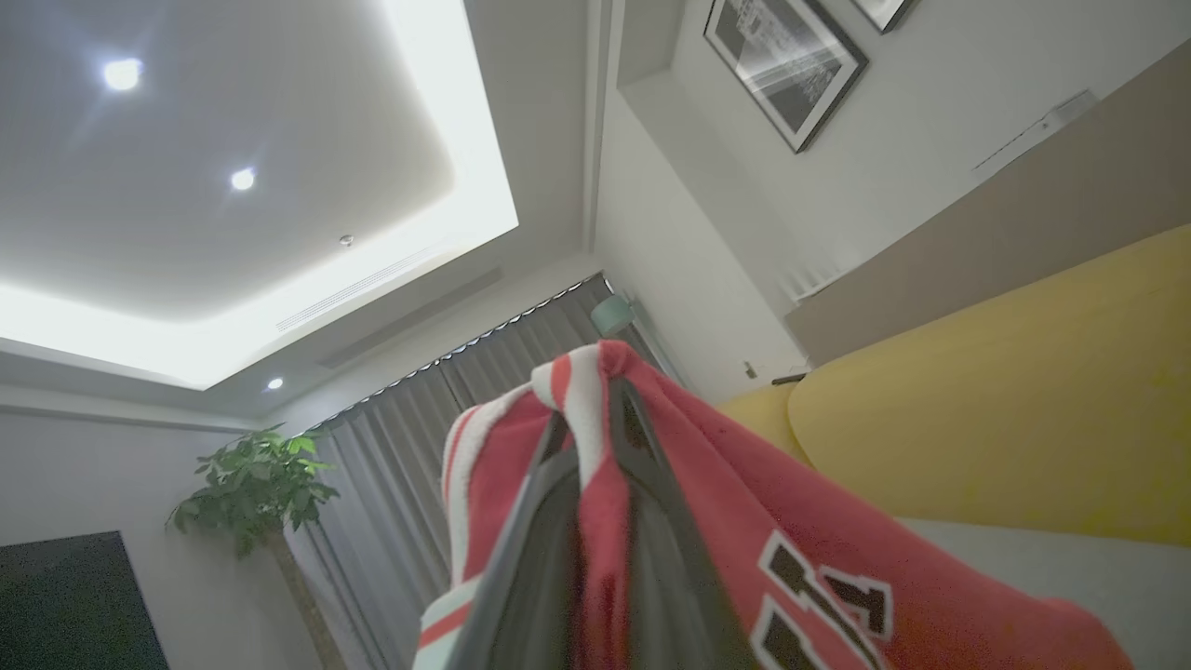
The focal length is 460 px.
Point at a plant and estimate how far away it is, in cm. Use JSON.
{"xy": [262, 494], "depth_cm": 256.2}
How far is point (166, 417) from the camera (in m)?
2.640
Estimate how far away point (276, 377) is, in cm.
320.3
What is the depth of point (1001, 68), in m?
0.973
